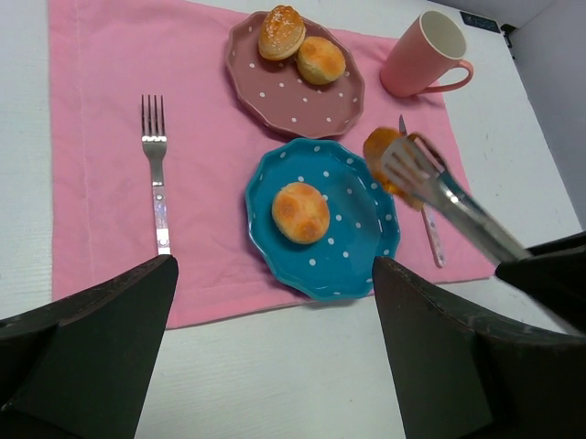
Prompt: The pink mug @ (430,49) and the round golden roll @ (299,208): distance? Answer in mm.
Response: approx. 283 millimetres

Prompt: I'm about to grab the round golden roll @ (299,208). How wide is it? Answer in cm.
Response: approx. 6.6 centimetres

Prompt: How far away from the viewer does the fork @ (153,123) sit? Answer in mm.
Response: approx. 385 millimetres

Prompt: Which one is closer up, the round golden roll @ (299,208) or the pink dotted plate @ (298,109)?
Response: the round golden roll

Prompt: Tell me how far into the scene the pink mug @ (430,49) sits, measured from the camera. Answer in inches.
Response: approx. 18.1 inches

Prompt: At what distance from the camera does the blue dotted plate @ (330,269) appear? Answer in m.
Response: approx. 0.408 metres

